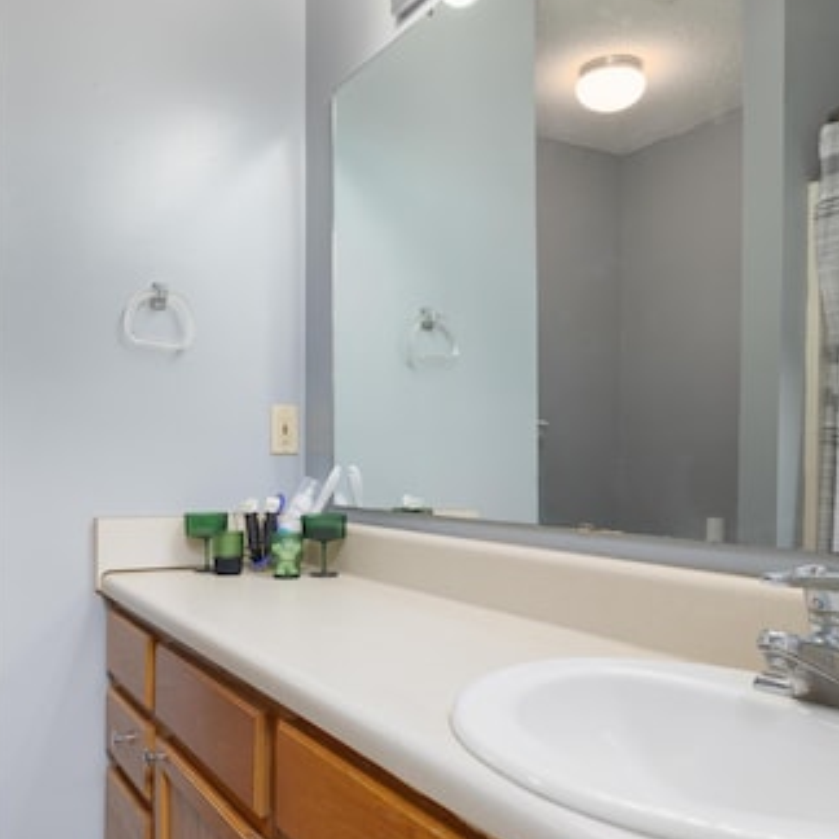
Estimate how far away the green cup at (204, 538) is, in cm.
172.1
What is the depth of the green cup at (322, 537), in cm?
170.0
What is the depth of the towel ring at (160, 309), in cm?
178.4
